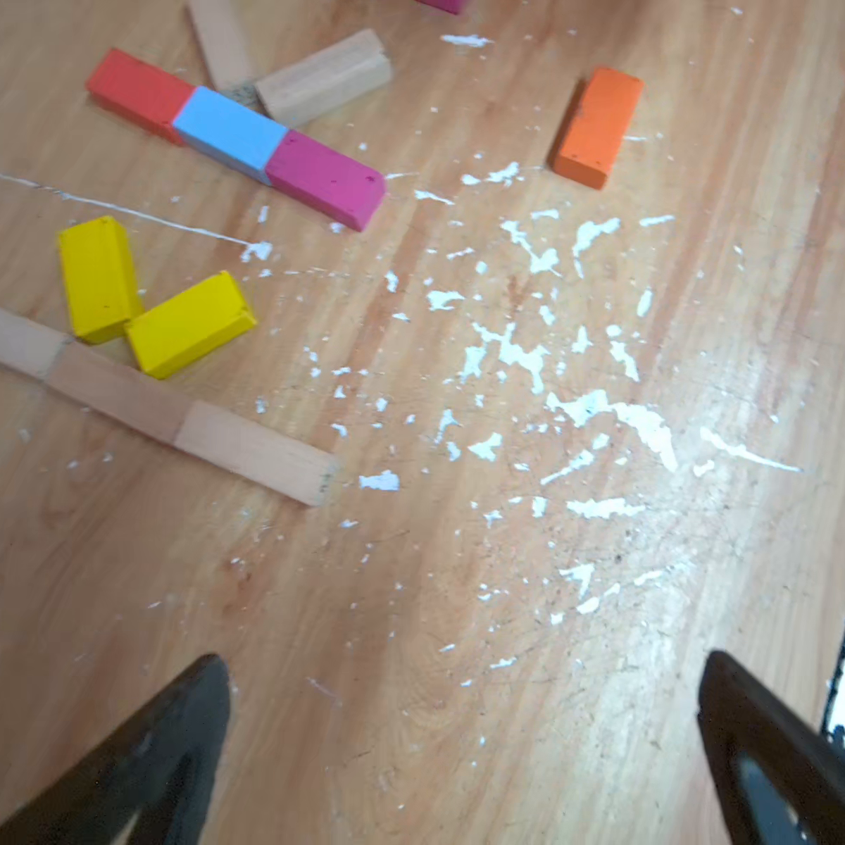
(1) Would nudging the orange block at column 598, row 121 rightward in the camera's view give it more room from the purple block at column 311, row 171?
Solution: yes
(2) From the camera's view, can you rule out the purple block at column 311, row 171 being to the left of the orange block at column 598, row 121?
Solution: no
